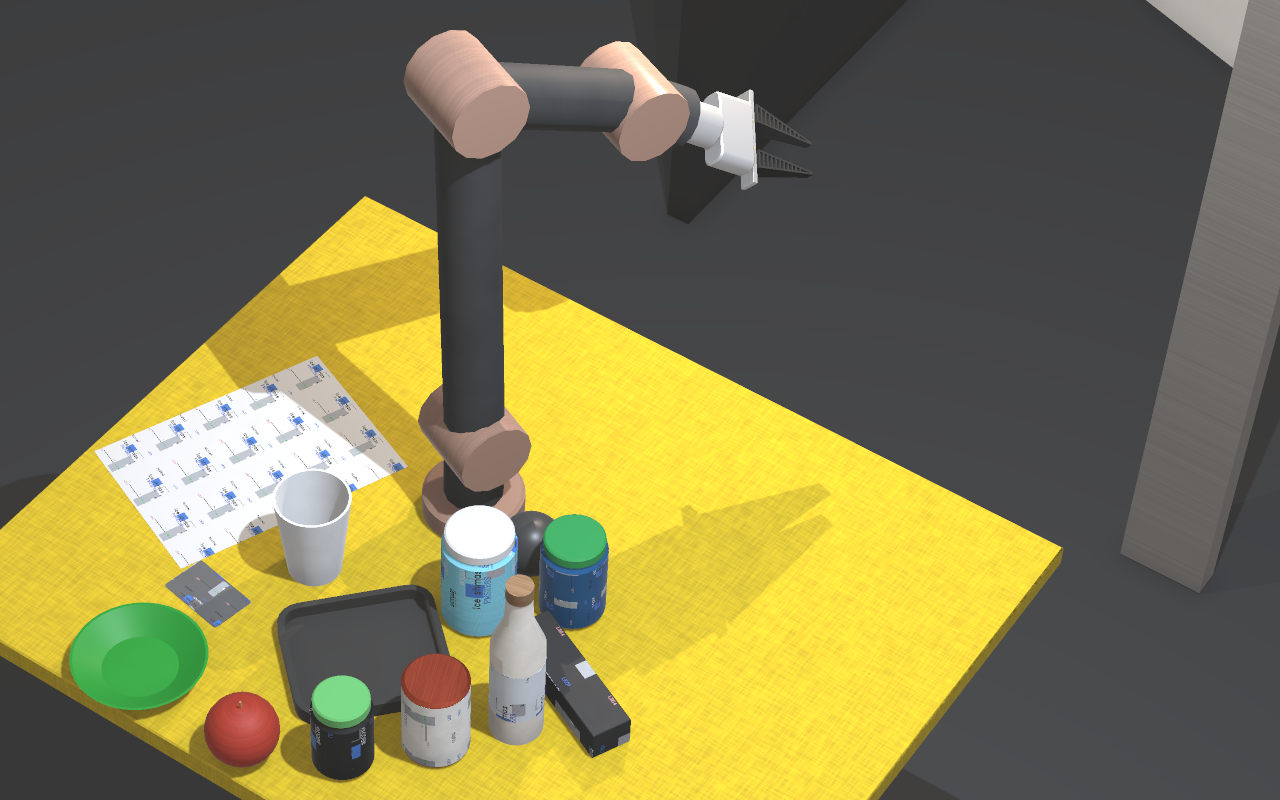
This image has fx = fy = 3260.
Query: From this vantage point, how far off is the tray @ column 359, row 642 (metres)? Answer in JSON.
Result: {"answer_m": 3.60}
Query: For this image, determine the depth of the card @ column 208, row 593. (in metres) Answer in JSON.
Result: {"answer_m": 3.64}
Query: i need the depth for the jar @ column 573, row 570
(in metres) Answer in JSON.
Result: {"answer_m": 3.56}
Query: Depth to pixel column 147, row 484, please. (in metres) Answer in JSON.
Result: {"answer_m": 3.75}
